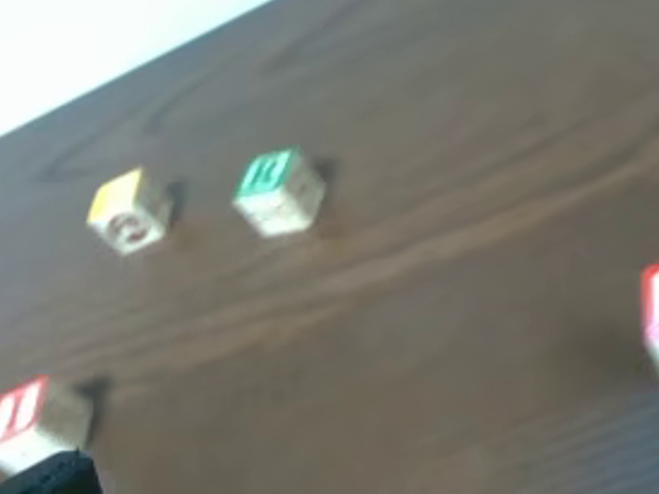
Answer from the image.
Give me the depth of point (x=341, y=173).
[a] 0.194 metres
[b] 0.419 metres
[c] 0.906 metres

[b] 0.419 metres

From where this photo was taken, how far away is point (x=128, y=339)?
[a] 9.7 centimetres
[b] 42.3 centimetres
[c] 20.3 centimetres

[b] 42.3 centimetres

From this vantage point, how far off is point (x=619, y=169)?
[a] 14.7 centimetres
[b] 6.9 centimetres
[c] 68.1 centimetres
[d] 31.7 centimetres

[d] 31.7 centimetres

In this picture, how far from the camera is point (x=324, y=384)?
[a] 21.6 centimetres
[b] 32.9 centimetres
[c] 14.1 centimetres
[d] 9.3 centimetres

[b] 32.9 centimetres

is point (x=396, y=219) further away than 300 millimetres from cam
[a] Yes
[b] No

[a] Yes

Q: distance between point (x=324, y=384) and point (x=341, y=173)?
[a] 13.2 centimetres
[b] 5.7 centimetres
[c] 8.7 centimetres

[a] 13.2 centimetres

